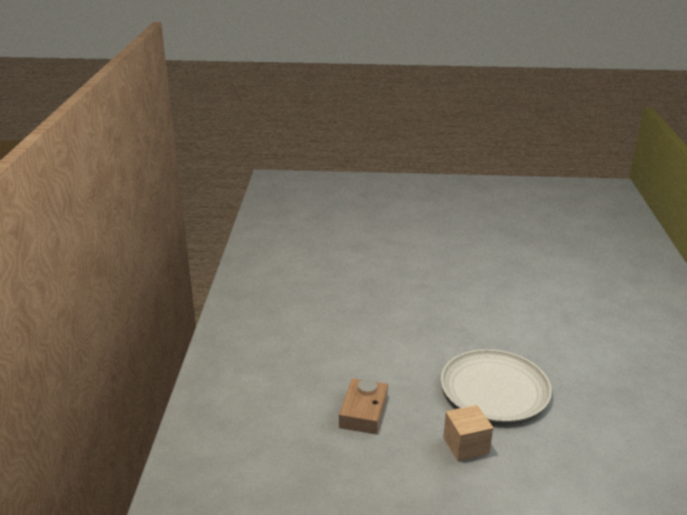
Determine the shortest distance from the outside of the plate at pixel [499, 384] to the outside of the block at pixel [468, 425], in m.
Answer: 0.015 meters
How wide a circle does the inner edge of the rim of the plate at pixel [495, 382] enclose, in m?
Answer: 0.167 meters
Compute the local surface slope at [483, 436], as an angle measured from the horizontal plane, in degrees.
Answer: 90°
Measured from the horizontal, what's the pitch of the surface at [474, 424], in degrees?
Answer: 0°
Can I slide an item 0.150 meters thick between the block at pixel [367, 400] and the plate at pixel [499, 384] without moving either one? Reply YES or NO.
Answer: NO
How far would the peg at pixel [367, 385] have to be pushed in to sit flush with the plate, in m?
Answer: 0.009 meters
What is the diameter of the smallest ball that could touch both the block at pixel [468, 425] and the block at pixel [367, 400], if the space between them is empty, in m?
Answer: 0.097 meters
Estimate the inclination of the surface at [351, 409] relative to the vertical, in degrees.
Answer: 90°
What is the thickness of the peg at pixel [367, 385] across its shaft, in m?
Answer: 0.029 meters
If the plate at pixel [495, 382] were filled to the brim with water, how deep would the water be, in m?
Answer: 0.012 meters
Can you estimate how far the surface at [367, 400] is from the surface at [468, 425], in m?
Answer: 0.163 meters
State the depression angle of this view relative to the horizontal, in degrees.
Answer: 31°
